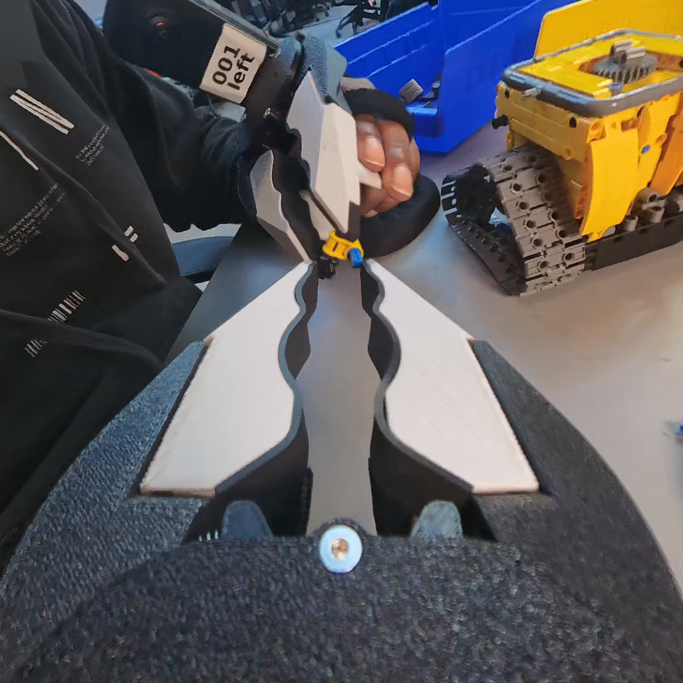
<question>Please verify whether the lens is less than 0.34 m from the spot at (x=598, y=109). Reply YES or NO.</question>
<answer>YES</answer>
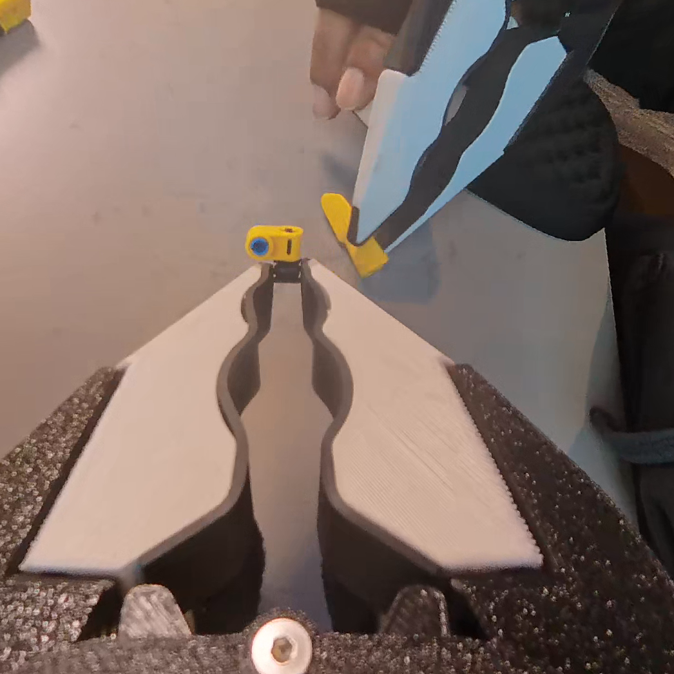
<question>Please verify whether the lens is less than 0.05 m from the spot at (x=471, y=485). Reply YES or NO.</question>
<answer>NO</answer>
